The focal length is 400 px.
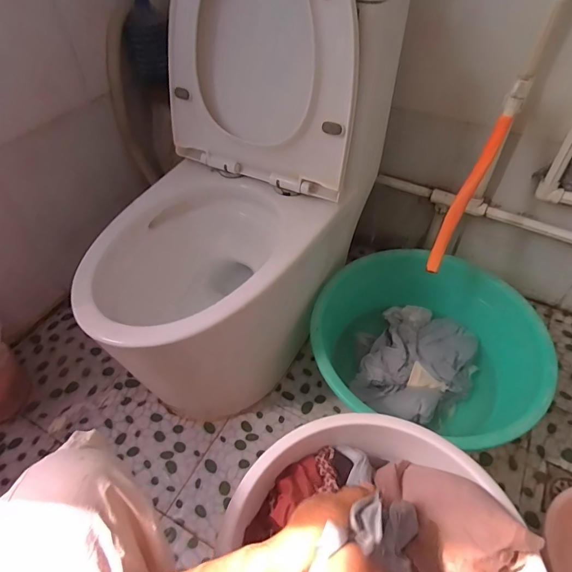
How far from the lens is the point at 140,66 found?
0.962 metres

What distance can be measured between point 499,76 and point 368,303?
572 millimetres

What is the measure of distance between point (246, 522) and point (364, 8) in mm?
694

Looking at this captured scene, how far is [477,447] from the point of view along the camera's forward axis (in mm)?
649

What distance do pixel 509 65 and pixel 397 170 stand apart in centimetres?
32.4

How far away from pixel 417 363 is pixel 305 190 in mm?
436

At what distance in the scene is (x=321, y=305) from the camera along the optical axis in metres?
0.841

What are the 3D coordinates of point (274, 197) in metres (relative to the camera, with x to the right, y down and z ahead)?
(-0.023, -0.173, 0.781)

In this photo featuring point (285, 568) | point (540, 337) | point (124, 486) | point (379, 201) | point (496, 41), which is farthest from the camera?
point (379, 201)

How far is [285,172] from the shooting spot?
0.746 m

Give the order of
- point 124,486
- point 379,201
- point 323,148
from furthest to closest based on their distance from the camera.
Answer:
point 379,201 → point 323,148 → point 124,486

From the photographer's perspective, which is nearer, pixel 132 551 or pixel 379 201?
pixel 132 551

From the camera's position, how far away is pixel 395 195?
3.400 feet

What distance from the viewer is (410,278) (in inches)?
37.84

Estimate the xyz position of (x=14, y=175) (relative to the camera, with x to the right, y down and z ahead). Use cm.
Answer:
(-57.9, -23.5, 85.2)

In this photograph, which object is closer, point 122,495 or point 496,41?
point 122,495

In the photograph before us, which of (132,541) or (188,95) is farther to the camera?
(188,95)

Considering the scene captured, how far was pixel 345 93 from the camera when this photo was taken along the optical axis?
24.43 inches

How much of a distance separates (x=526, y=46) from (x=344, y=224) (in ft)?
1.688

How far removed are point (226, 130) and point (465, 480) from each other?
67.8 centimetres

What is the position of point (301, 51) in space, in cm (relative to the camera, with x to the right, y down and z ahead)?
(2.4, -36.1, 61.6)

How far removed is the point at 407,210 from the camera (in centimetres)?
104.3

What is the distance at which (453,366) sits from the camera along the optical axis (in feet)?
2.779
